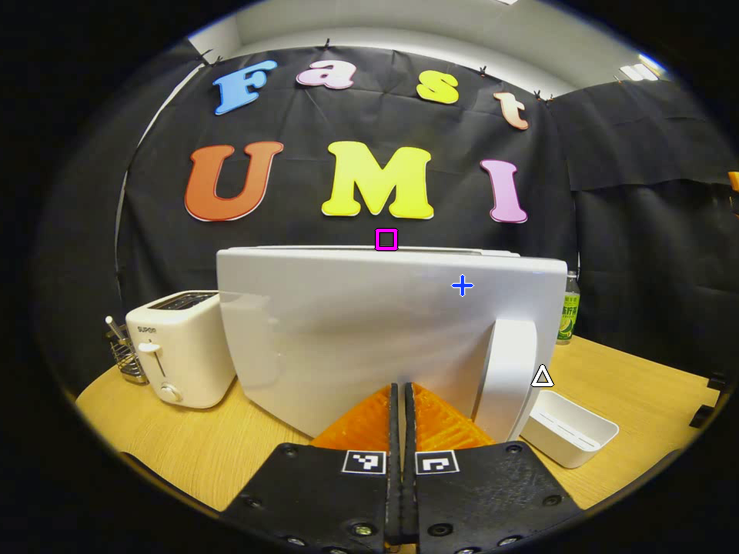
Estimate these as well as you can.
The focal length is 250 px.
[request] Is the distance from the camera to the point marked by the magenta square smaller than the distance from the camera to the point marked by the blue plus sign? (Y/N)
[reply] N
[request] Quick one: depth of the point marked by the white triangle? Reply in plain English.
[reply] Its depth is about 0.109 metres.
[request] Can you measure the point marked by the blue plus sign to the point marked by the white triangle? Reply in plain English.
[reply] Roughly 0.083 metres.
